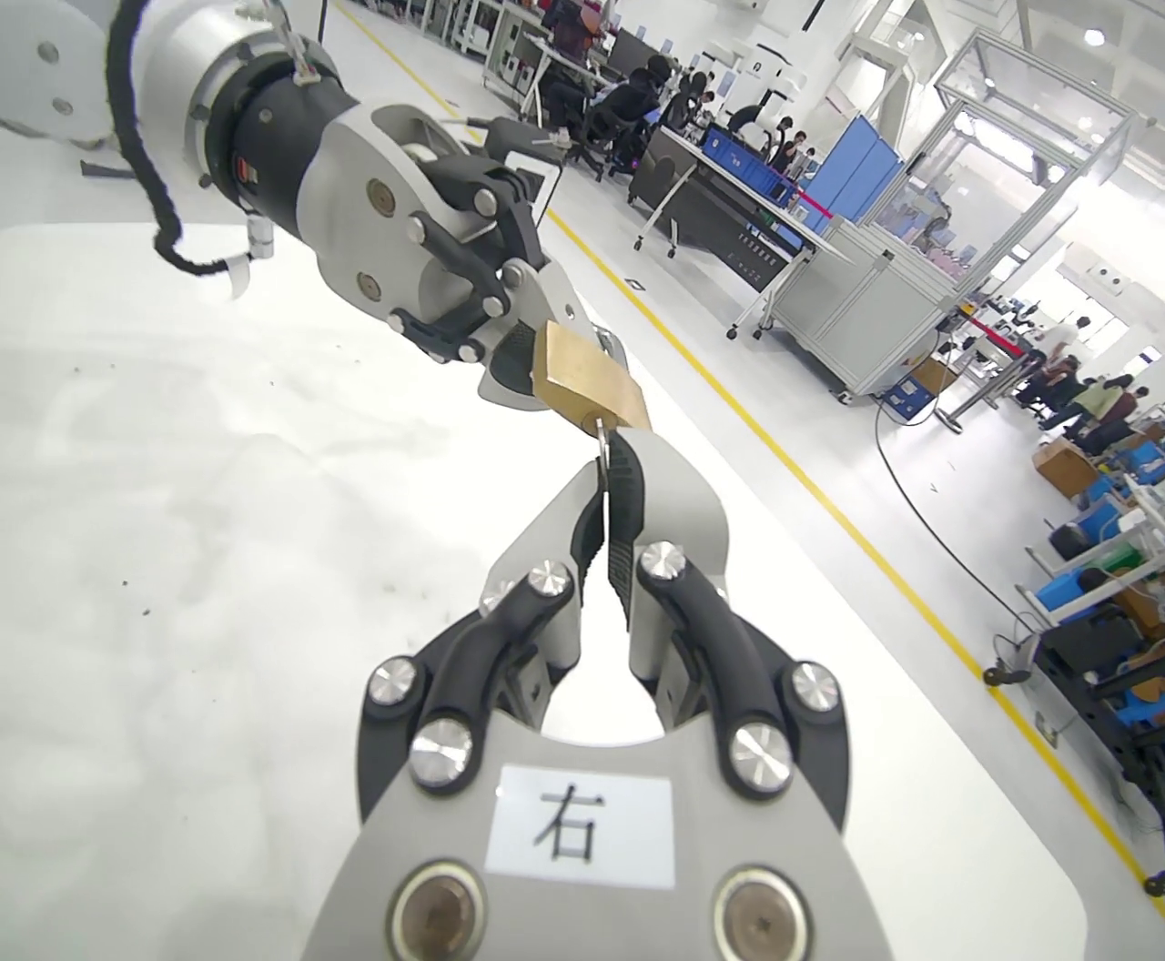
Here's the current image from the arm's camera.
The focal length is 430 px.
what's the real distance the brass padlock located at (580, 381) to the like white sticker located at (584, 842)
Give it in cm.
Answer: Roughly 12.2 cm.
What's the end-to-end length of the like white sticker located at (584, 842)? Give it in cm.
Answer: Maybe 2.4 cm.
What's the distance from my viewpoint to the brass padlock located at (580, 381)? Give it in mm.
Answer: Estimated at 149 mm.
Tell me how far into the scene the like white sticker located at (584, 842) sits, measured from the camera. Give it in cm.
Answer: Looks like 5.3 cm.
